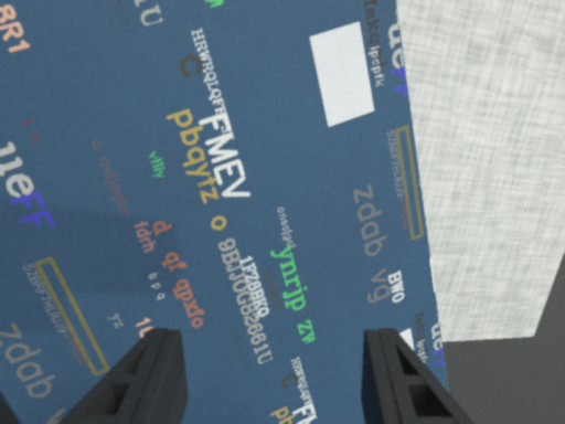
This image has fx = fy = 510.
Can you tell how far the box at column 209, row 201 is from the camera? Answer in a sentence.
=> The depth is 10.6 cm.
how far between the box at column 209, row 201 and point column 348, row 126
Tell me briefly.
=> Straight line: 3.4 cm.
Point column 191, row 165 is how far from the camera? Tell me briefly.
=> Approximately 10.2 cm.
